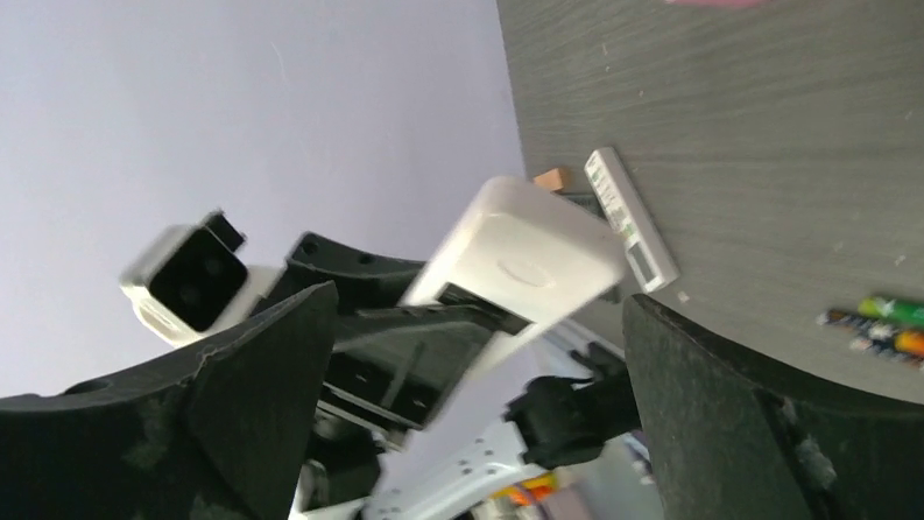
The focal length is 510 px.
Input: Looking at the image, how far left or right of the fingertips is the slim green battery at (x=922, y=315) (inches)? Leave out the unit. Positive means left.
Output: -9.2
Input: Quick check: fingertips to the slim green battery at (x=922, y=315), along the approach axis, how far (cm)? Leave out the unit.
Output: 5.7
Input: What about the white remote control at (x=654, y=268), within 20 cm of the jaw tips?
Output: nope
